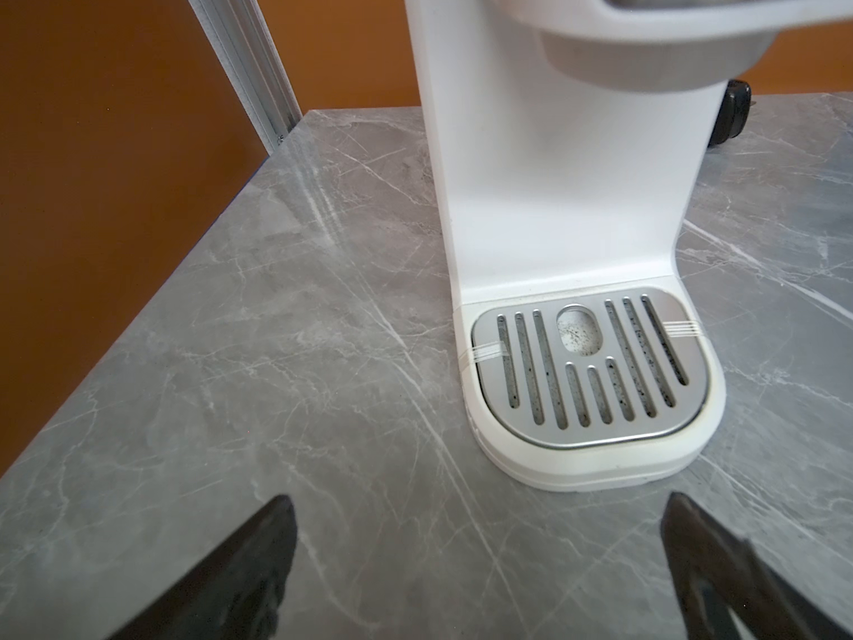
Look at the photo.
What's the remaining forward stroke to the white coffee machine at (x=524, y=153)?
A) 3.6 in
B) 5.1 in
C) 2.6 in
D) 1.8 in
A)
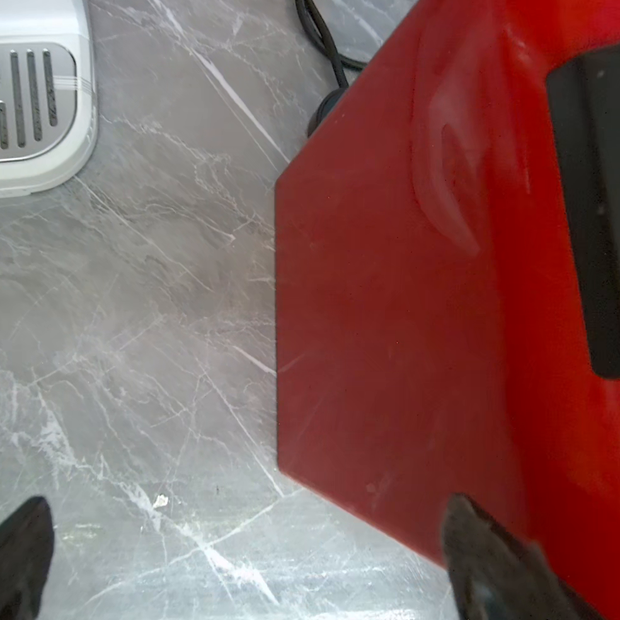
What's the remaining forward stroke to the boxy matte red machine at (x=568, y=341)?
0.6 in.
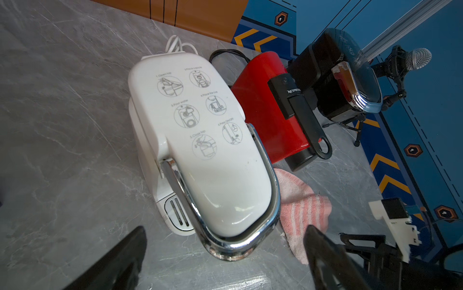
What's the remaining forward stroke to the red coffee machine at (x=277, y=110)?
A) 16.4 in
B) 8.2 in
B)
